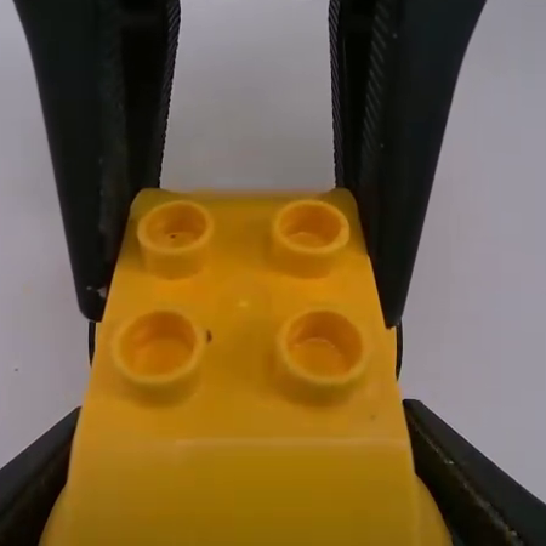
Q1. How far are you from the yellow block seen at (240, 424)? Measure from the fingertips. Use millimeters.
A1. ~50 millimeters

